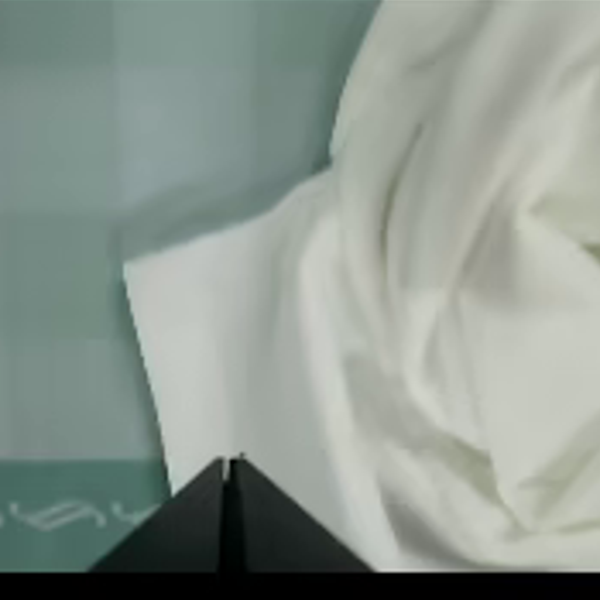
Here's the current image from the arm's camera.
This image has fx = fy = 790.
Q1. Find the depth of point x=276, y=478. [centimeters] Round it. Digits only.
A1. 27

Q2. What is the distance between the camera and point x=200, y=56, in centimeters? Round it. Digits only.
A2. 24

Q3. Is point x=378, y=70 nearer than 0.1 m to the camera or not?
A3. no

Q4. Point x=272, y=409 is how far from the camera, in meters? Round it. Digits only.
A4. 0.27

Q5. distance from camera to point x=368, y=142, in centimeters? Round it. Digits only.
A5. 26

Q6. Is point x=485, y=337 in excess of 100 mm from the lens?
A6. yes

